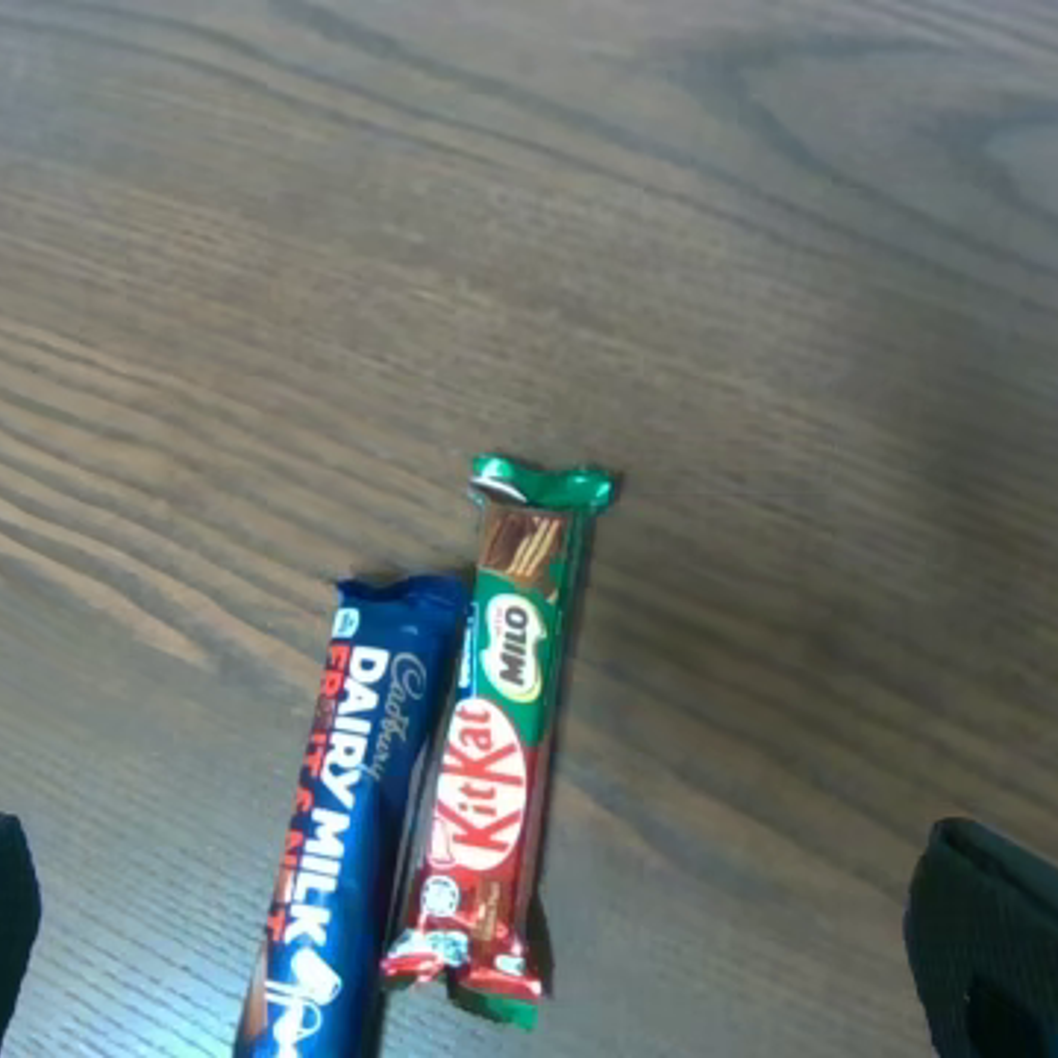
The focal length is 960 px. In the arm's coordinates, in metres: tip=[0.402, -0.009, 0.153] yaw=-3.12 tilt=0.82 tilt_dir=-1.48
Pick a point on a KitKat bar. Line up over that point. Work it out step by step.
KitKat bar: at (459, 944)
Going straight down, the gripper lands at: (498, 881)
Gap right in the image ≈ -0.009 m
Gap up in the image ≈ -0.015 m
Image right, in the arm's axes = (cos(yaw), sin(yaw)) = (cos(-3.12), sin(-3.12)) = (-1.000, -0.022)
Image up, in the arm's axes = (-sin(yaw), cos(yaw)) = (0.022, -1.000)
Move = gap right · image right + gap up · image up = -0.009 · (-1.000, -0.022) + (-0.015) · (0.022, -1.000) = (0.009, 0.015) m
New position = tip + move = (0.402, -0.009) + (0.009, 0.015) = (0.411, 0.006) m
Distance to move = √(0.009² + 0.015²) = 0.017 m
Lined up already (within 0.02 m)? 0.017 < 0.02, so yes
